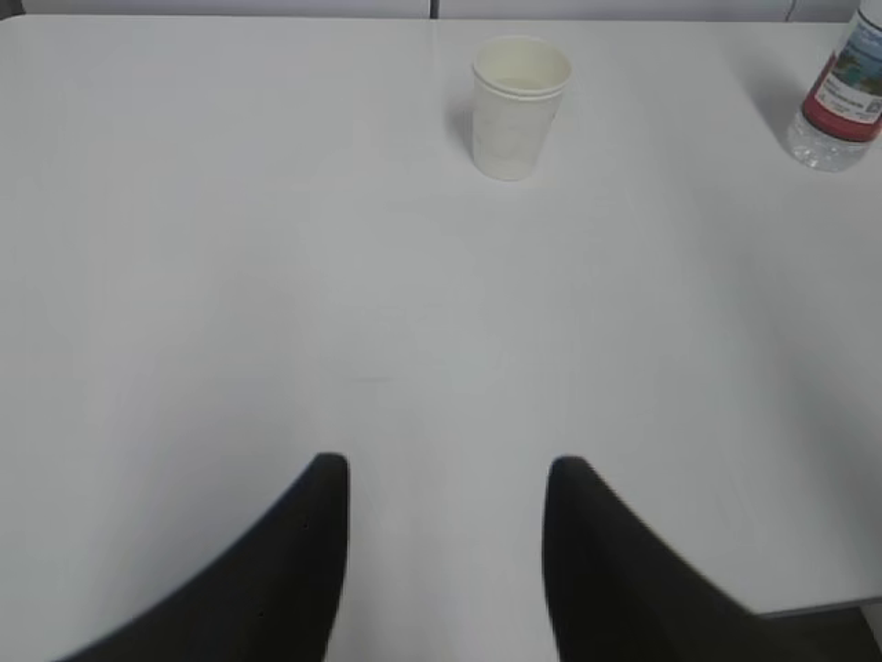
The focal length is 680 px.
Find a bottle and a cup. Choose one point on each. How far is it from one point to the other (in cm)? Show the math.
Bottle: pixel (837, 123), depth: about 52.7 cm
Cup: pixel (521, 75), depth: about 52.0 cm
Difference in the image plane: about 24.6 cm
Depth difference = 52.7 - 52.0 = 0.7 cm
Distance = sqrt(difference in the image plane^2 + depth difference^2) = sqrt(24.6^2 + 0.7^2) = 24.6 cm
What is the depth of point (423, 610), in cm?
32.2
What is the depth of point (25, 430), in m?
0.364
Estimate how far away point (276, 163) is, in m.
0.518
